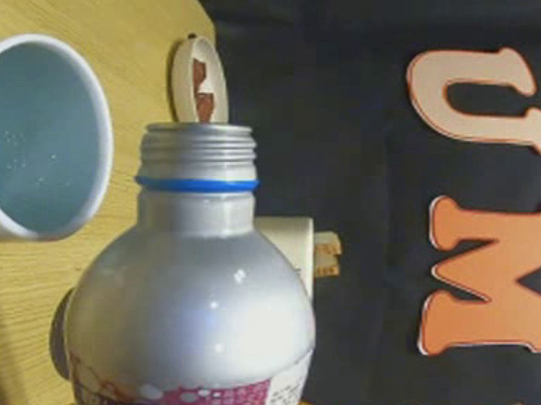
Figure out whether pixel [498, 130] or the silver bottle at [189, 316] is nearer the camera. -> silver bottle at [189, 316]
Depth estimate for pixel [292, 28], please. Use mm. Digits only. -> 865
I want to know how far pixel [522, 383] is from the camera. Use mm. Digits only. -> 687
